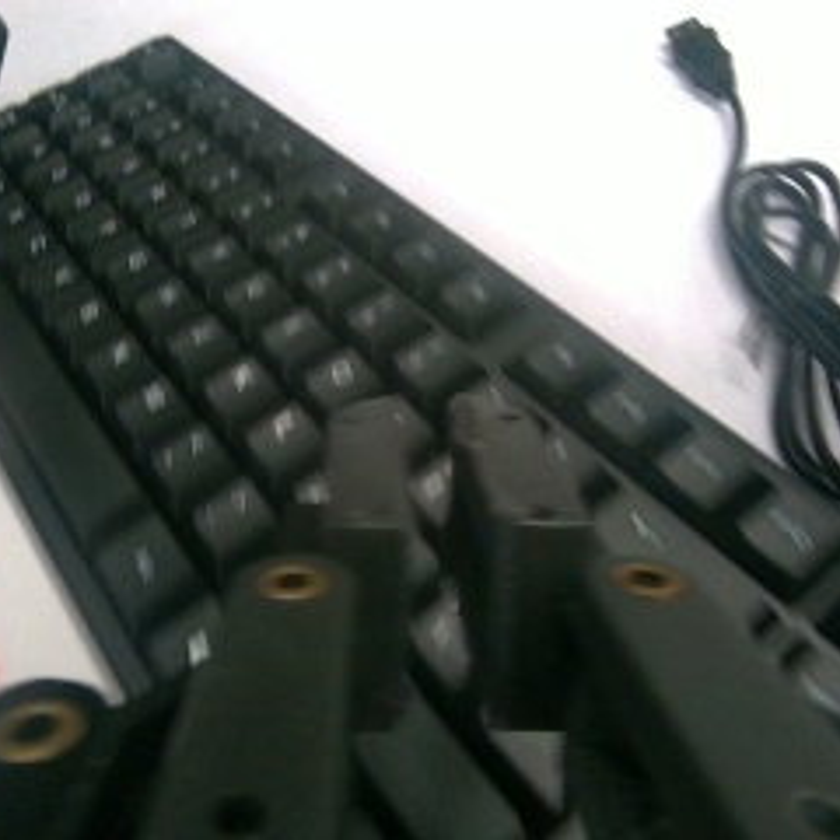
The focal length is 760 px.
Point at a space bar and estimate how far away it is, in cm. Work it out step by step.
Location: (85, 477)
Edges: (8, 411), (64, 376)
Apparent size = √((64 − 8)² + (411 − 376)²) = 66 px
Physical size ≈ 1.6 cm
Distance = focal length × physical size ÷ apparent size = 760 × 1.6 ÷ 66 = 18.4 cm
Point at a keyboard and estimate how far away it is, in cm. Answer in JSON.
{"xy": [183, 288], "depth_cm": 20.0}
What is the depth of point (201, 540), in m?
0.15
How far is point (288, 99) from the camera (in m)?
0.29
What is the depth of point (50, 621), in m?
0.17
